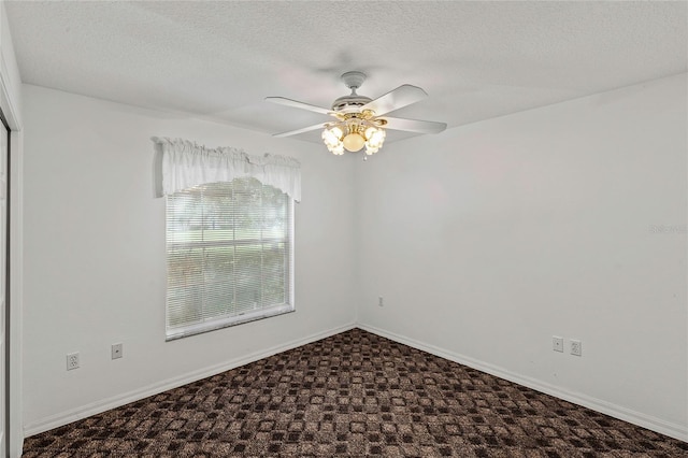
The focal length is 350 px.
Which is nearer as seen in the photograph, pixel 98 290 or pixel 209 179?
pixel 98 290

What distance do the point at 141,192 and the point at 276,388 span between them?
2006mm

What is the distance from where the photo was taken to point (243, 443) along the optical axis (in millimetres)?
2273

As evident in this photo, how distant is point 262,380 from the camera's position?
3.17 metres

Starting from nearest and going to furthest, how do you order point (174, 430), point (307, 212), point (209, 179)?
point (174, 430), point (209, 179), point (307, 212)

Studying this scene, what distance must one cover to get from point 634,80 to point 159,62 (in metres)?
3.10

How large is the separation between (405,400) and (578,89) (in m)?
2.70

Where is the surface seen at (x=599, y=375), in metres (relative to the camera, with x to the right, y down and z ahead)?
(1.95, 1.12, 2.66)

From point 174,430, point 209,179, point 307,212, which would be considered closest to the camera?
point 174,430

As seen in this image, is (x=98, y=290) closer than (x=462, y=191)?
Yes

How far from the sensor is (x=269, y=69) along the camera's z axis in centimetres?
216

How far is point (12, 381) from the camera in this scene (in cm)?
208

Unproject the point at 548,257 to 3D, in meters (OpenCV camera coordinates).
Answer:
(1.72, 0.24, 2.94)

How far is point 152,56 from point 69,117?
106 cm

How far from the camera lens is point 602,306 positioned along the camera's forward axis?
2658 millimetres

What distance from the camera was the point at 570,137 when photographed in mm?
2785

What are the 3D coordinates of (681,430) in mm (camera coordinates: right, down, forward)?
(2236, 1337, 2318)

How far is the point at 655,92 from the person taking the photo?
7.89 ft

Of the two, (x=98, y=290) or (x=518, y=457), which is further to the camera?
(x=98, y=290)

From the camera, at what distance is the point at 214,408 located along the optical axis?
2707 millimetres

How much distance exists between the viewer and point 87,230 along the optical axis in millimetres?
2625

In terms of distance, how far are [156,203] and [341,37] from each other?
7.01 ft

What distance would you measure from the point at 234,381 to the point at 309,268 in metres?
1.46
